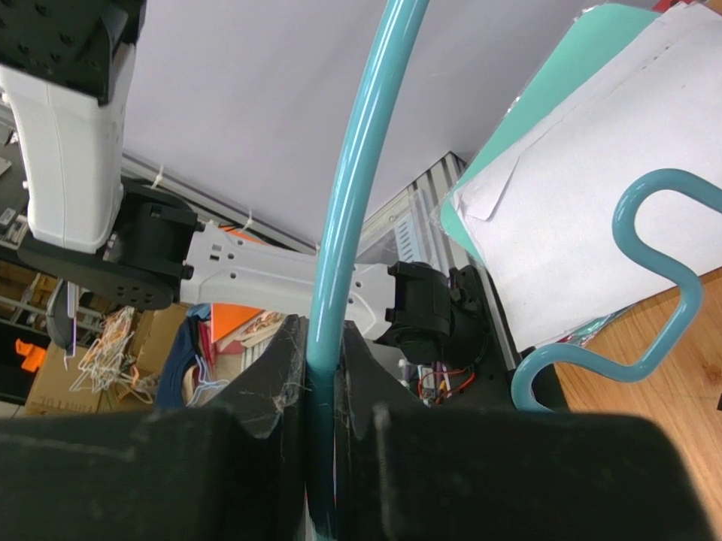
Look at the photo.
For pixel <5, 385> versus pixel <614, 298>, the deeper object is pixel <5, 385>.
Comparing pixel <62, 318> and pixel <50, 173>, the more distant object is pixel <62, 318>.
The z-distance from the camera to pixel <494, 232> is 56.8 centimetres.
The depth of pixel <543, 24> is 59.9 centimetres.
The z-distance from the camera to pixel <250, 303> is 43.6 centimetres.
Between pixel <494, 232> and pixel <614, 298>, the distance is 15.4 centimetres.
